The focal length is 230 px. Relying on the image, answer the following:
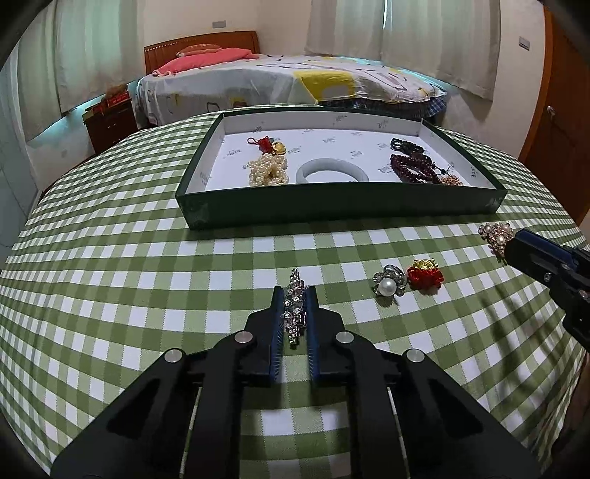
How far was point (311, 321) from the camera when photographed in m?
0.092

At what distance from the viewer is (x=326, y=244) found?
6.26 inches

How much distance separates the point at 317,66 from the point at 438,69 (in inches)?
42.42

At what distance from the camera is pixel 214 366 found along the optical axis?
2.42 inches

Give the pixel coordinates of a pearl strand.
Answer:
(267, 169)

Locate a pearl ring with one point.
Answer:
(387, 285)

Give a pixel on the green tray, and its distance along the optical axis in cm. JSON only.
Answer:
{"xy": [343, 212], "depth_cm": 16.9}

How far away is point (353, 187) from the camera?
149 millimetres

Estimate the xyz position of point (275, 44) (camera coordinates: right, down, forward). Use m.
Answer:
(-0.224, -2.161, 1.852)

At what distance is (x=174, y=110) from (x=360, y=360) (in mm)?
1333

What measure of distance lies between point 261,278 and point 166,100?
1.383 metres

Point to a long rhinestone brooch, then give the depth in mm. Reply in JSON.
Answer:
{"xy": [295, 309], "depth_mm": 121}

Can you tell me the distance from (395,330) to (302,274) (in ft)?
0.221

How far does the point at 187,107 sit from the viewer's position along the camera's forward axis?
0.830 meters

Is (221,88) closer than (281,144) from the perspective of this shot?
No

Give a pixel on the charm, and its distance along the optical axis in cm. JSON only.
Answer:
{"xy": [423, 275], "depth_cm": 12.7}

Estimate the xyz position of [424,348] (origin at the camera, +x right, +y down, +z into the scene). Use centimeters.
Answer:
(7.5, 6.4, 10.4)

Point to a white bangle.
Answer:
[331, 173]

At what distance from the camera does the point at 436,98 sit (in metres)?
1.051

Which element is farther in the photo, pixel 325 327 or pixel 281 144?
pixel 281 144

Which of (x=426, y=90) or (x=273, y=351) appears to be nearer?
(x=273, y=351)

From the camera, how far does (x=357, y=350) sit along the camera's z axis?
7.0 cm

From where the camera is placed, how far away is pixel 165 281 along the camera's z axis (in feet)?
0.439
